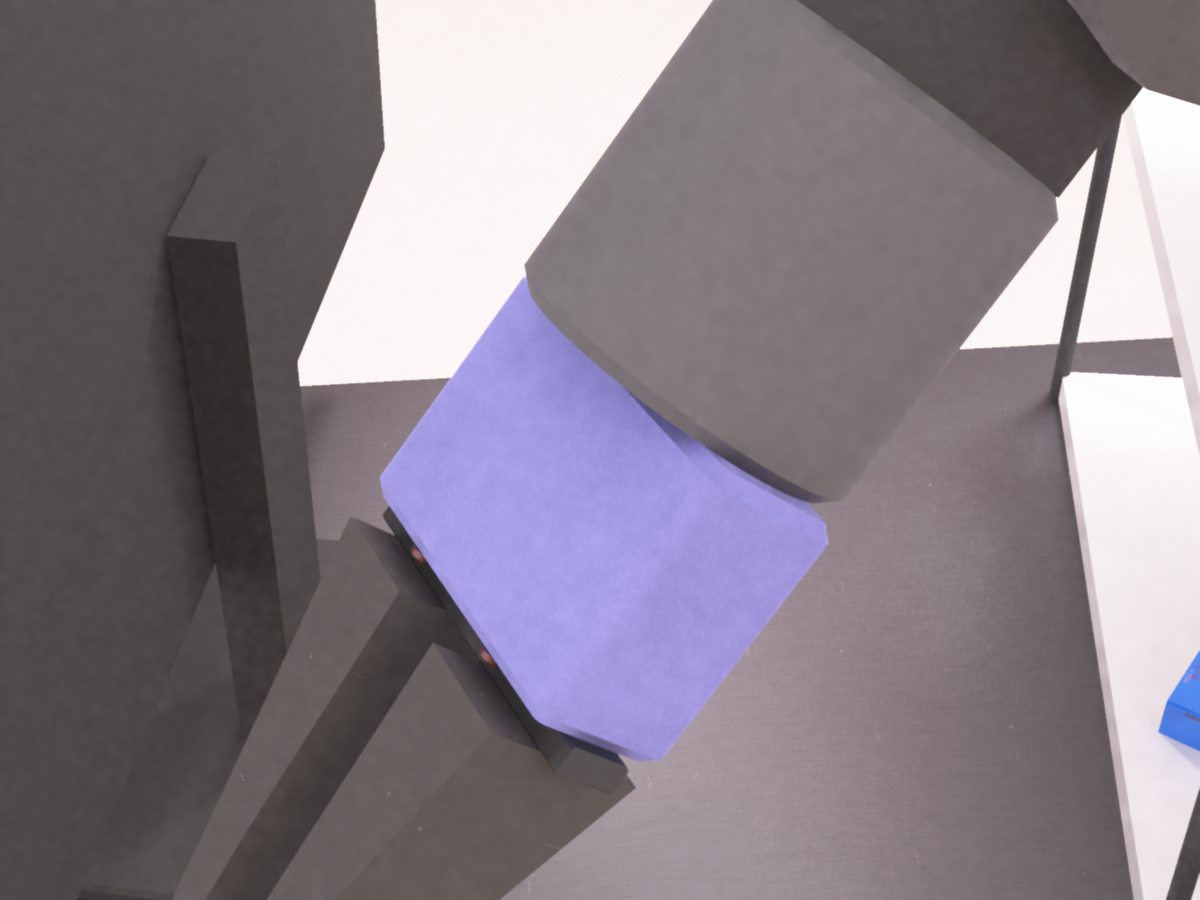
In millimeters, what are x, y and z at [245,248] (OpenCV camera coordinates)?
(-126, -72, 746)

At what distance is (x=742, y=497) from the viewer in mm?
348

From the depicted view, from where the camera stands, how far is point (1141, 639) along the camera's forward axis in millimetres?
960

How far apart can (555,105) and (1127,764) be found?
1724 mm

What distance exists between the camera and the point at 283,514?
83.9cm

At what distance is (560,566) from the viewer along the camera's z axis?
363 mm

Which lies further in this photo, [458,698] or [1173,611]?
[1173,611]

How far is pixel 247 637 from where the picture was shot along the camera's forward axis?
86.4 cm

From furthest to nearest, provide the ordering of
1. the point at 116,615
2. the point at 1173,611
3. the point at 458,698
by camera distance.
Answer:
the point at 1173,611
the point at 116,615
the point at 458,698

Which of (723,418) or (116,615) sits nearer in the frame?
(723,418)

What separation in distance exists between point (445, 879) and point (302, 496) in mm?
499

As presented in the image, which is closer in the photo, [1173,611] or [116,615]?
[116,615]

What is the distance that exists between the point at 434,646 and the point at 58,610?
32.7 centimetres

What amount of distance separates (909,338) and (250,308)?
447 millimetres

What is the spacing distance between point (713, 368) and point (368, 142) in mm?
721

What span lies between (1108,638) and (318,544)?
1.231 feet

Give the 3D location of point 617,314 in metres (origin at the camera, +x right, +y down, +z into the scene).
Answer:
(0.003, -0.023, 0.350)

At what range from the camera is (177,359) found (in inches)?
30.20

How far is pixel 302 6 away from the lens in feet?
2.92

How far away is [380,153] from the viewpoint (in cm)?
107.0

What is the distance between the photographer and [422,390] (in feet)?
3.66

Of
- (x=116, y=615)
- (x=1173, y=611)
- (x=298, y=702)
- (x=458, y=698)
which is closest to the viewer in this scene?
(x=458, y=698)

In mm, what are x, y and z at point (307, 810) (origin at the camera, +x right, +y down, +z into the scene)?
(-57, 70, 407)
